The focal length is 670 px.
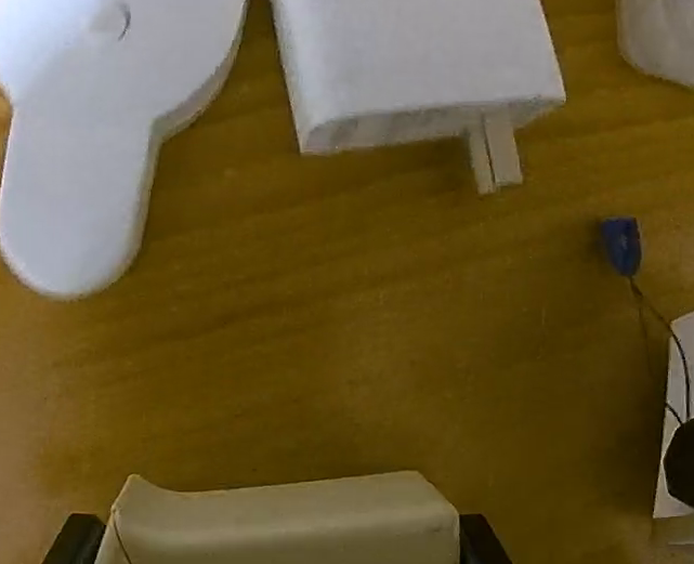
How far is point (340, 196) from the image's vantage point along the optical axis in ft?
0.482

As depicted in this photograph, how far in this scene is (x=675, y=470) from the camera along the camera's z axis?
12.5 cm

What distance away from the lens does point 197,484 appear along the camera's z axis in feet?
0.456

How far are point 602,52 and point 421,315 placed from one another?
0.087m

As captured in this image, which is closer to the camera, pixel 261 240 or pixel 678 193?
pixel 261 240

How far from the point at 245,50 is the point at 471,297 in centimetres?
7.6

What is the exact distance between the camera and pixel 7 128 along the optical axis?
13.3 cm

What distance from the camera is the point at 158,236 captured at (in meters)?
0.139

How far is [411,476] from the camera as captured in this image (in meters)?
0.112

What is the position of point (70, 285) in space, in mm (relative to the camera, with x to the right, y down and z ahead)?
(-53, 0, 121)

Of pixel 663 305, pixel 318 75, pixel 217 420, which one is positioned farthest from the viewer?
pixel 663 305

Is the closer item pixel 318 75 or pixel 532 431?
pixel 318 75

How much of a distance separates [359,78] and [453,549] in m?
0.083

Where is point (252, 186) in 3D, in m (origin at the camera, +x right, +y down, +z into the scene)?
(-0.020, -0.021, 0.143)

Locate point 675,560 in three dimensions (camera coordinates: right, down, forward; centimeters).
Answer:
(9.7, 7.6, 16.3)

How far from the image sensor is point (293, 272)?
0.144 m

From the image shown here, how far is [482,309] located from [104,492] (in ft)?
0.313

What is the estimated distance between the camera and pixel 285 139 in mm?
145

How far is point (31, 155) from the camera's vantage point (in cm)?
11.7

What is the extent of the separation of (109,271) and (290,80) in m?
0.052

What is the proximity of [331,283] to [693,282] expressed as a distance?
100 mm

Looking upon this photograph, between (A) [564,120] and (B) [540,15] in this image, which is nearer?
(B) [540,15]

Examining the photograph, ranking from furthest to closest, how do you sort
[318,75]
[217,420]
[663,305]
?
[663,305]
[217,420]
[318,75]
